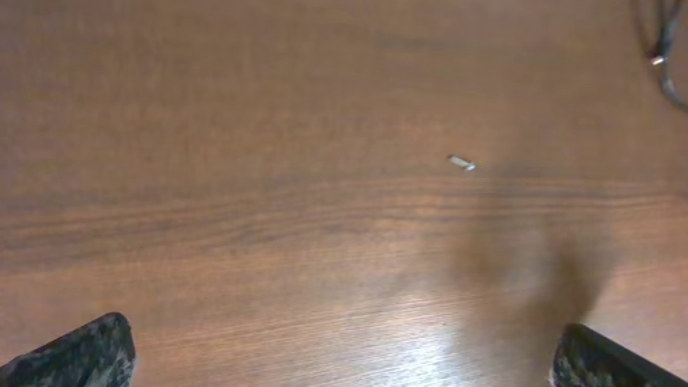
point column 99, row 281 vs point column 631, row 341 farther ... Point column 631, row 341
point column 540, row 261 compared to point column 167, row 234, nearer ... Point column 167, row 234
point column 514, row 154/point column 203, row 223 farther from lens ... Point column 514, row 154
